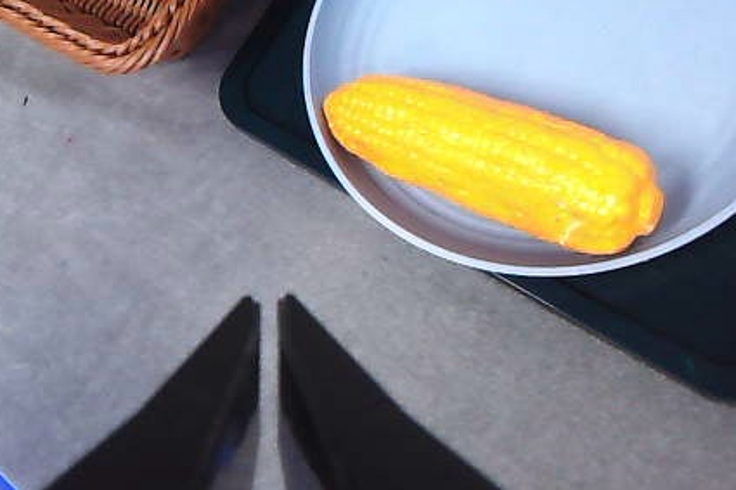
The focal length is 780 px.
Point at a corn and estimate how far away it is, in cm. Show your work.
Pixel: (546, 175)
Opposite edges: (328, 97), (659, 217)
Apparent size = √((659 − 328)² + (217 − 97)²) = 352 px
Real size ≈ 13.4 cm
Depth = focal length × real size / apparent size = 780 × 13.4 / 352 = 29.7 cm
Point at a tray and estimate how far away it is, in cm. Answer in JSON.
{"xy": [710, 310], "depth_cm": 28.3}
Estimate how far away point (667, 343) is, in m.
0.281
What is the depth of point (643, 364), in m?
0.288
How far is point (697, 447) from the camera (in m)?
0.272
